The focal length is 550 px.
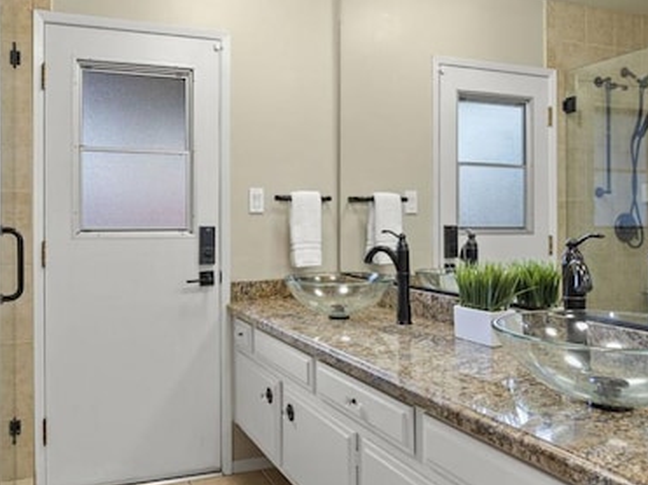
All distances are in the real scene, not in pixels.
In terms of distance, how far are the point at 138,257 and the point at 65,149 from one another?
578 mm

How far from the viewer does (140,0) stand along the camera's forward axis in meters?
2.37

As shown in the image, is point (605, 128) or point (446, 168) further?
point (446, 168)

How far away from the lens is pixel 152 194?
2430 mm

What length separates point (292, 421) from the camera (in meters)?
2.00

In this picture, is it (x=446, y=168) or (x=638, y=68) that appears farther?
(x=446, y=168)

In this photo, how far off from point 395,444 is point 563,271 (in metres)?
0.67

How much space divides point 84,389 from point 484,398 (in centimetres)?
178

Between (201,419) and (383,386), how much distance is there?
1.43 m

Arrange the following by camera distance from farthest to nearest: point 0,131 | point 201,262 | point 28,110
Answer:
point 201,262 > point 28,110 > point 0,131

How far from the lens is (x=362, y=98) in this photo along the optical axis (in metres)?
2.70

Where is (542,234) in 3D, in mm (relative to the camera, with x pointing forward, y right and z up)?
(1850, 664, 29)

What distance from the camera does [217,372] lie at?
2590 millimetres

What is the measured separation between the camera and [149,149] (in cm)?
241

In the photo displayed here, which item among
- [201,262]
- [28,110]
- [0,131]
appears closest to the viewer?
[0,131]

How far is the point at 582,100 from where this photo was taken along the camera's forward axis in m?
1.67

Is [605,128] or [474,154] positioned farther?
[474,154]

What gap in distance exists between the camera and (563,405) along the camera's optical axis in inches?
47.3

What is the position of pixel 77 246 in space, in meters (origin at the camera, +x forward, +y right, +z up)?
(2.27, -1.08, -0.02)

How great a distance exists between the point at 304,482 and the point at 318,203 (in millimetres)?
1302

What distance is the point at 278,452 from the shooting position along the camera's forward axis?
2.12 metres

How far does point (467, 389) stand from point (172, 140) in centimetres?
174

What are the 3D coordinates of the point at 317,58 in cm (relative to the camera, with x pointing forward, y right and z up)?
(279, -4, 94)
